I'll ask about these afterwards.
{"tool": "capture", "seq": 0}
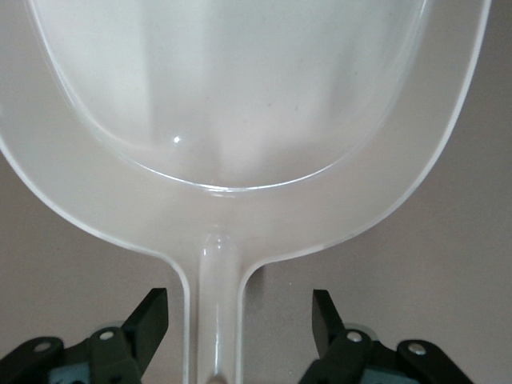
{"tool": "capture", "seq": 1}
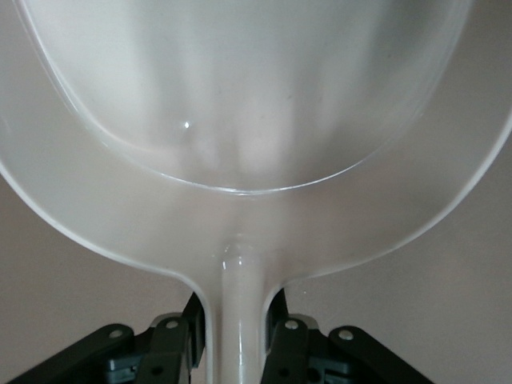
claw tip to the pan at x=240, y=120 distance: 10.3cm
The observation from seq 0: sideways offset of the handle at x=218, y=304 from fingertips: left 1.1cm
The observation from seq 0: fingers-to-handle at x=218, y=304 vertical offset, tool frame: up 0.5cm
